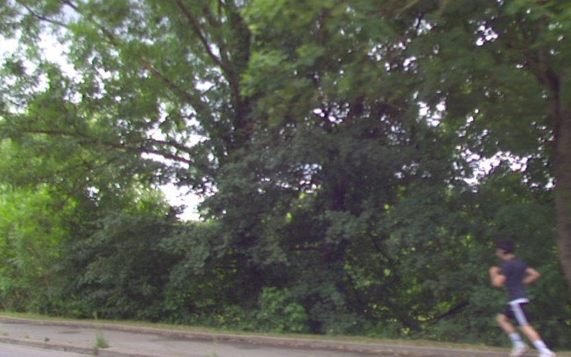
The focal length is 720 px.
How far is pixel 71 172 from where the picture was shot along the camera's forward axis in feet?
66.9

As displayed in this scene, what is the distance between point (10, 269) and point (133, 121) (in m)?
10.6

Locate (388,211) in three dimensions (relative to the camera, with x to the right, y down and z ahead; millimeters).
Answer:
(2375, 749, 16427)

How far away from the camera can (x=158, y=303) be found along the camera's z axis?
57.9 ft

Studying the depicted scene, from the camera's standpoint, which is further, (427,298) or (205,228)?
(427,298)

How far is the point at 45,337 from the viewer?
1435 cm

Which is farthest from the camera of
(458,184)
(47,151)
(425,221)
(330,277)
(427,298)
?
(427,298)

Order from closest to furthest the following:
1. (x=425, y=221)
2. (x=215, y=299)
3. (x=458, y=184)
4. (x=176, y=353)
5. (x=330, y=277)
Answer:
(x=176, y=353) < (x=425, y=221) < (x=458, y=184) < (x=330, y=277) < (x=215, y=299)

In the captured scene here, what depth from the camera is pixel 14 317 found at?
822 inches

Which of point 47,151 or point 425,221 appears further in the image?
point 47,151

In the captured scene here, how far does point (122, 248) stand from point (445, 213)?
9.29 metres

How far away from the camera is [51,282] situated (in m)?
23.3

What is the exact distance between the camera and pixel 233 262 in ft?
58.8

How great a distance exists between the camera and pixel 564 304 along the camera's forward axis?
1286 centimetres

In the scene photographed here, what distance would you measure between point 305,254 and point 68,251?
7646 millimetres

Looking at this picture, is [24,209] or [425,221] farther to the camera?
[24,209]

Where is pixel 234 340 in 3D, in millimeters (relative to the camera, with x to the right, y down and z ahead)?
(-992, 3061, 13861)

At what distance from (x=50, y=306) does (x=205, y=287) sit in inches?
336

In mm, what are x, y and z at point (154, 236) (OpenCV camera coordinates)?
(-3067, 1341, 17046)

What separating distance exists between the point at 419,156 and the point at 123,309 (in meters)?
9.12

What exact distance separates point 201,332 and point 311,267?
3568mm

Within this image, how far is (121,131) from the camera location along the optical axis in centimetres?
1890

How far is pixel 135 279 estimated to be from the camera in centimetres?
1764
